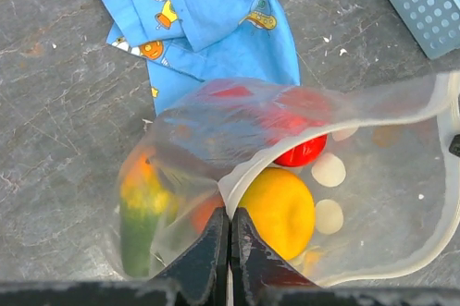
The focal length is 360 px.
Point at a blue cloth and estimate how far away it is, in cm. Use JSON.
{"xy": [194, 9], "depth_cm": 37.9}
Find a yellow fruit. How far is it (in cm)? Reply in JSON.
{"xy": [279, 203], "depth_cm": 27.6}
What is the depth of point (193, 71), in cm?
40.0
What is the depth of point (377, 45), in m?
0.45
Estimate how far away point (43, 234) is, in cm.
35.9
